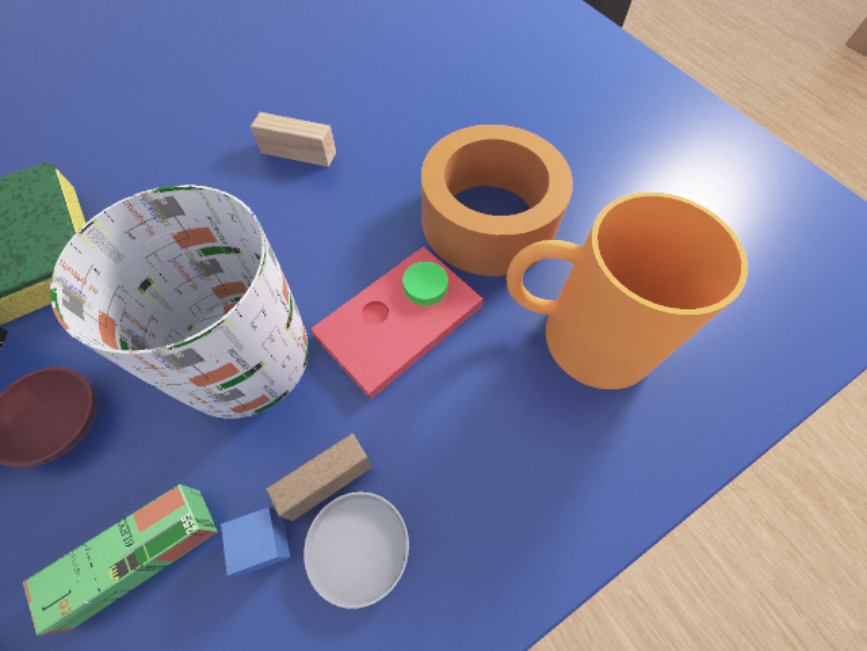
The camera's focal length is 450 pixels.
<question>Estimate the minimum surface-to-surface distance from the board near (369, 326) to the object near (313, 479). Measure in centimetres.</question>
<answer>About 3.0 centimetres</answer>
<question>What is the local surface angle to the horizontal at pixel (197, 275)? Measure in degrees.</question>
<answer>About 87°</answer>
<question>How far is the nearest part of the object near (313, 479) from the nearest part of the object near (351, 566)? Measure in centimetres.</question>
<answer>About 0.5 centimetres</answer>
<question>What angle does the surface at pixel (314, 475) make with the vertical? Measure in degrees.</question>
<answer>About 90°</answer>
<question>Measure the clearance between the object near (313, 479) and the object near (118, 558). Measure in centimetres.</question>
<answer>About 3.8 centimetres</answer>
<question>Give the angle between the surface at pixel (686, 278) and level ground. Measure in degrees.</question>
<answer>About 90°</answer>
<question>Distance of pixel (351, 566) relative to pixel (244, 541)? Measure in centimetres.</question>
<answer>About 5.8 centimetres</answer>
